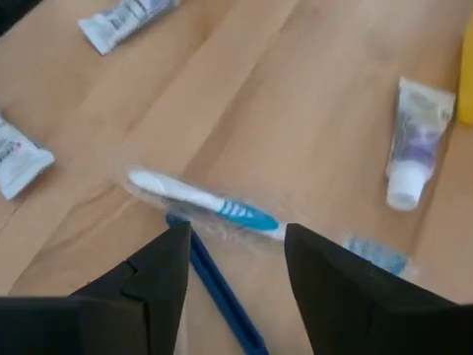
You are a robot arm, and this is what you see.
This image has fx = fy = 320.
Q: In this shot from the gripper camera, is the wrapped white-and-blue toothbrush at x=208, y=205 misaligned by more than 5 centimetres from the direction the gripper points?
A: no
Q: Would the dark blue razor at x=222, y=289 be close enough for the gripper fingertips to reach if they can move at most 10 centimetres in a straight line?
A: yes
